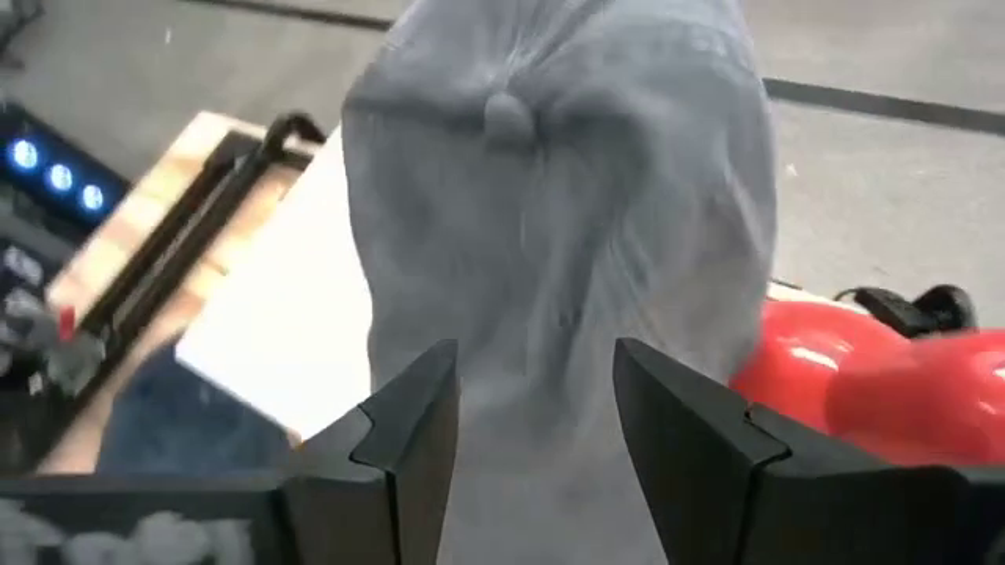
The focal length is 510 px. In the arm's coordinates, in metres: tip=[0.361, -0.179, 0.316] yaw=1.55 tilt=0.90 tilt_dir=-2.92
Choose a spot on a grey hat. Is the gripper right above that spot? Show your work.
Grey hat: at (556, 131)
Where the gripper would land: (595, 440)
Offset right in the picture: about 0.003 m
Offset up in the picture: about 0.082 m
Picture right, in the arm's axes = (cos(yaw), sin(yaw)) = (cos(1.55), sin(1.55)) = (0.021, 1.000)
Picture up, in the arm's axes = (-sin(yaw), cos(yaw)) = (-1.000, 0.021)
Move = offset right * picture right + offset up * picture up = 0.003 * (0.021, 1.000) + 0.082 * (-1.000, 0.021) = (-0.082, 0.005) m
New position = tip + move = (0.361, -0.179) + (-0.082, 0.005) = (0.279, -0.174) m
Distance to move = sqrt((-0.082)^2 + 0.005^2) = 0.082 m
Lined up (within 0.02 m)? 0.082 >= 0.02, so no
